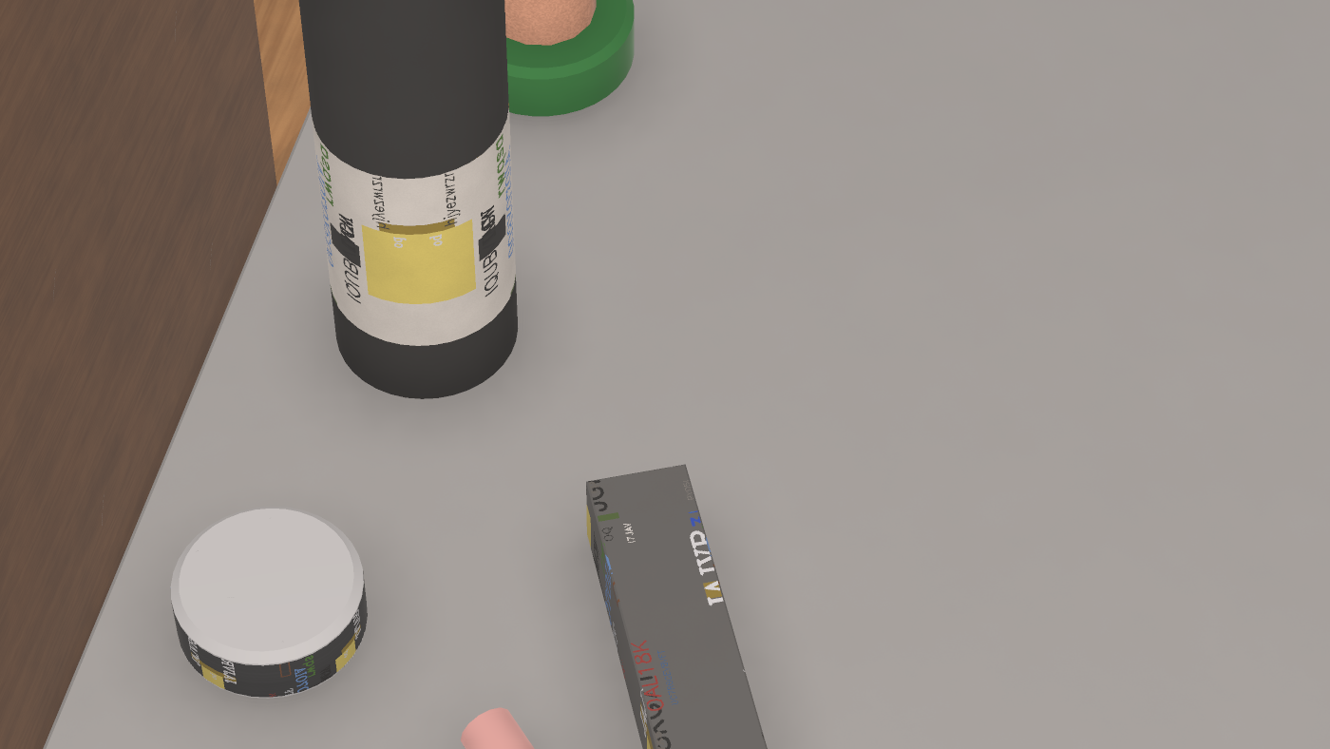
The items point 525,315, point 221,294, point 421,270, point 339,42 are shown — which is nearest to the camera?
point 339,42

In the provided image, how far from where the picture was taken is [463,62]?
4.416 feet

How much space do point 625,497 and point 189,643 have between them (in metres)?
0.203

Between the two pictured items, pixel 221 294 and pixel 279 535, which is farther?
pixel 221 294

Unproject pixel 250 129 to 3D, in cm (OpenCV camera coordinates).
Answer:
(-32.4, -19.1, 248.5)

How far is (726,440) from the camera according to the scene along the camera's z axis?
4.908ft

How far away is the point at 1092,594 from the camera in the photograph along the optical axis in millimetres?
1443

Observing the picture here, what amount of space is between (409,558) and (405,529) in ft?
0.054

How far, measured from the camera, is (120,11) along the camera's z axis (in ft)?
6.969

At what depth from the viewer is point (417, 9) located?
1.322 m

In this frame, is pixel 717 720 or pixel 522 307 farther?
pixel 522 307

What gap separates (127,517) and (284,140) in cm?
41.8

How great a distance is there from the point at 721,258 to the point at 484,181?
0.627 feet

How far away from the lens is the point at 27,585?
2153mm

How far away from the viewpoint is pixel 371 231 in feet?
4.662

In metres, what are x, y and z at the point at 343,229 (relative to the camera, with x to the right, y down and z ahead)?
(-0.145, -0.065, 1.434)

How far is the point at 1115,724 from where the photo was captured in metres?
1.399

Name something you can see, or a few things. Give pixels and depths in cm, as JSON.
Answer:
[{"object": "can", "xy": [269, 602], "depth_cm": 139.3}]
